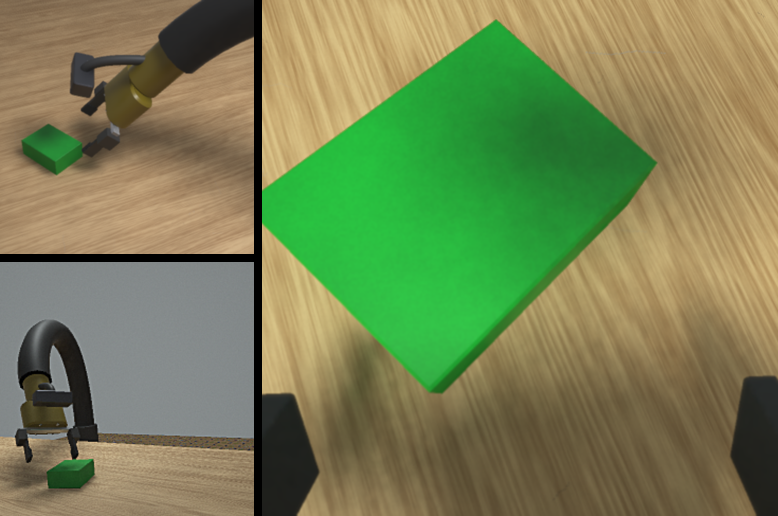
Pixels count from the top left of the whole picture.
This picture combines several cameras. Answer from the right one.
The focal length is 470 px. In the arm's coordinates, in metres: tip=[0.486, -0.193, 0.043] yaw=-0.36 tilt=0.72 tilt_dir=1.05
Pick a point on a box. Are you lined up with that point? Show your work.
Box: pixel (455, 202)
Going straight down, the gripper lands at: (515, 418)
Offset right in the image ≈ -0.014 m
Offset up in the image ≈ 0.047 m
Image right, in the arm's axes = (cos(yaw), sin(yaw)) = (cos(-0.36), sin(-0.36)) = (0.936, -0.352)
Image up, in the arm's axes = (-sin(yaw), cos(yaw)) = (0.352, 0.936)
Move = offset right · image right + offset up · image up = -0.014 · (0.936, -0.352) + 0.047 · (0.352, 0.936) = (0.003, 0.049) m
New position = tip + move = (0.486, -0.193) + (0.003, 0.049) = (0.489, -0.144) m
Distance to move = √(0.003² + 0.049²) = 0.049 m
Lined up (within 0.02 m)? 0.049 ≥ 0.02, so no
